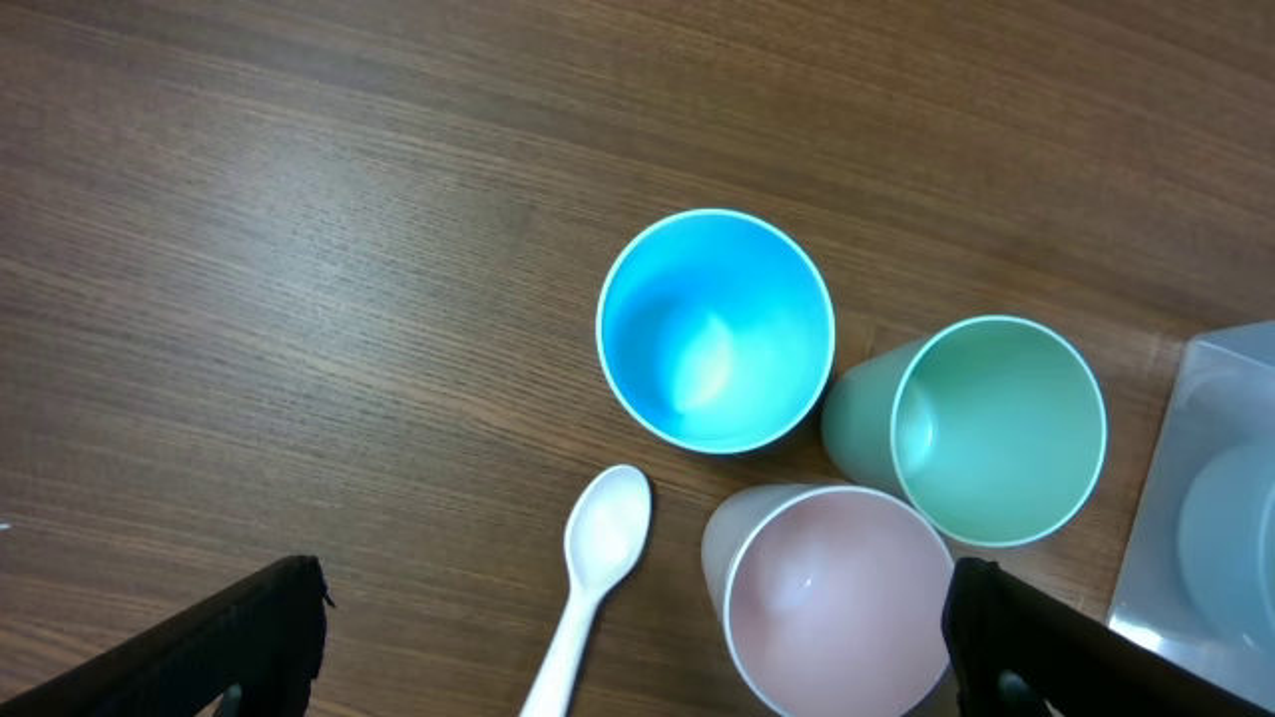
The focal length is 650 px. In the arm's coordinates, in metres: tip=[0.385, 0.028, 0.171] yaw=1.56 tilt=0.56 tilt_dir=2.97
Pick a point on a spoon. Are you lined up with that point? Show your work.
Spoon: pixel (608, 524)
Going straight down, the gripper lands at: (592, 481)
Error right in the picture ≈ 0.007 m
Error up in the picture ≈ -0.017 m
Picture right, in the arm's axes = (cos(yaw), sin(yaw)) = (cos(1.56), sin(1.56)) = (0.011, 1.000)
Picture up, in the arm's axes = (-sin(yaw), cos(yaw)) = (-1.000, 0.011)
Move = error right × picture right + error up × picture up = 0.007 × (0.011, 1.000) + (-0.017) × (-1.000, 0.011) = (0.017, 0.007) m
Target = tip + move = (0.385, 0.028) + (0.017, 0.007) = (0.402, 0.035) m
Distance to move = √(0.017² + 0.007²) = 0.018 m
Lined up (within 0.02 m)? 0.018 < 0.02, so yes
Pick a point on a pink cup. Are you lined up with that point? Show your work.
Pink cup: pixel (825, 556)
Going straight down, the gripper lands at: (592, 481)
Error right in the picture ≈ 0.091 m
Error up in the picture ≈ -0.027 m
Picture right, in the arm's axes = (cos(yaw), sin(yaw)) = (cos(1.56), sin(1.56)) = (0.011, 1.000)
Picture up, in the arm's axes = (-sin(yaw), cos(yaw)) = (-1.000, 0.011)
Move = error right × picture right + error up × picture up = 0.091 × (0.011, 1.000) + (-0.027) × (-1.000, 0.011) = (0.028, 0.091) m
Target = tip + move = (0.385, 0.028) + (0.028, 0.091) = (0.413, 0.119) m
Distance to move = √(0.028² + 0.091²) = 0.095 m
Lined up (within 0.02 m)? 0.095 ≥ 0.02, so no
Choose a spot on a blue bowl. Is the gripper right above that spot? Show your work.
Blue bowl: pixel (714, 305)
Going straight down, the gripper lands at: (592, 481)
Error right in the picture ≈ 0.051 m
Error up in the picture ≈ 0.076 m
Picture right, in the arm's axes = (cos(yaw), sin(yaw)) = (cos(1.56), sin(1.56)) = (0.011, 1.000)
Picture up, in the arm's axes = (-sin(yaw), cos(yaw)) = (-1.000, 0.011)
Move = error right × picture right + error up × picture up = 0.051 × (0.011, 1.000) + 0.076 × (-1.000, 0.011) = (-0.075, 0.052) m
Target = tip + move = (0.385, 0.028) + (-0.075, 0.052) = (0.310, 0.080) m
Distance to move = √((-0.075)² + 0.052²) = 0.091 m
Lined up (within 0.02 m)? 0.091 ≥ 0.02, so no
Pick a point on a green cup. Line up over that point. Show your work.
Green cup: pixel (967, 417)
Going straight down, the gripper lands at: (592, 481)
Error right in the picture ≈ 0.159 m
Error up in the picture ≈ 0.029 m
Picture right, in the arm's axes = (cos(yaw), sin(yaw)) = (cos(1.56), sin(1.56)) = (0.011, 1.000)
Picture up, in the arm's axes = (-sin(yaw), cos(yaw)) = (-1.000, 0.011)
Move = error right × picture right + error up × picture up = 0.159 × (0.011, 1.000) + 0.029 × (-1.000, 0.011) = (-0.027, 0.159) m
Target = tip + move = (0.385, 0.028) + (-0.027, 0.159) = (0.358, 0.187) m
Distance to move = √((-0.027)² + 0.159²) = 0.161 m
Lined up to begin with (within 0.02 m)? 0.161 ≥ 0.02, so no
